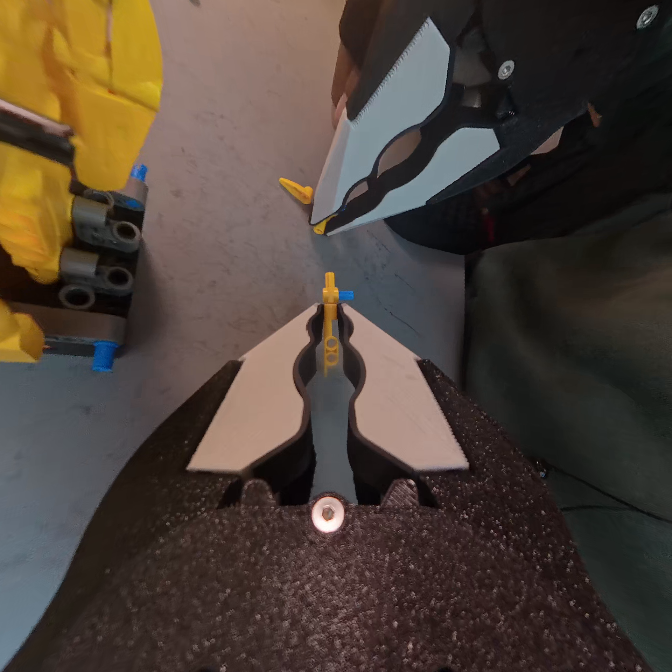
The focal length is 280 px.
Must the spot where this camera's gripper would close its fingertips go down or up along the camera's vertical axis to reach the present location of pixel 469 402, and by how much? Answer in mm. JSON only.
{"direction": "down", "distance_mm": 34}

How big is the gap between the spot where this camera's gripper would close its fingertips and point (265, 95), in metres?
0.156

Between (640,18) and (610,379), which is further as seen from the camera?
(610,379)

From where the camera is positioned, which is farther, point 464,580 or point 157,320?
point 157,320

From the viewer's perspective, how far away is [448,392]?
8.4cm

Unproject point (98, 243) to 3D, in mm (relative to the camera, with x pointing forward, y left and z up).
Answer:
(91, 76, 30)

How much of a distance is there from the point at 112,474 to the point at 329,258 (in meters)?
0.155

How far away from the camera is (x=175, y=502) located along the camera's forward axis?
0.057 metres

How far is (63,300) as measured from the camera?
3.06 inches

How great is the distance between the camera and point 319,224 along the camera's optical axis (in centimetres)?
18.0

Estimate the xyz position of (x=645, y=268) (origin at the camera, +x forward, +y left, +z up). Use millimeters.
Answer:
(215, -236, 51)

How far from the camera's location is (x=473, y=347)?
0.261 metres

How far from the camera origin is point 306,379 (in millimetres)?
105

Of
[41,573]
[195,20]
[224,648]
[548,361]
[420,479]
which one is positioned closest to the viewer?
[224,648]

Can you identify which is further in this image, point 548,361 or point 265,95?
point 548,361

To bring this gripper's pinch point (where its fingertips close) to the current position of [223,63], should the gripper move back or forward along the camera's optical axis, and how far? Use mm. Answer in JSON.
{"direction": "forward", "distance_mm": 19}

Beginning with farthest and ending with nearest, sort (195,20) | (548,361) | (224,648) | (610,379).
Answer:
(548,361)
(610,379)
(195,20)
(224,648)

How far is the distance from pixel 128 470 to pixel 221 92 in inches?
7.95

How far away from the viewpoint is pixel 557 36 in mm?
99

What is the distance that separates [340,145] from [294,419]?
0.127m

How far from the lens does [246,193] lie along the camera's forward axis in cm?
16.1

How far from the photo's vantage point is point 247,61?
184 millimetres

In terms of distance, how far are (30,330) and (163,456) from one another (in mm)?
39

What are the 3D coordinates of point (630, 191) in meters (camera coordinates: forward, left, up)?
(0.258, -0.269, 0.132)

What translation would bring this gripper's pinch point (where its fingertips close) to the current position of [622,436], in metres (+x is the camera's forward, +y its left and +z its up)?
(0.030, -0.186, -0.080)

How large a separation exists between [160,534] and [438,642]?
0.049 meters

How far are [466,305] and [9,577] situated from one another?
33.5 cm
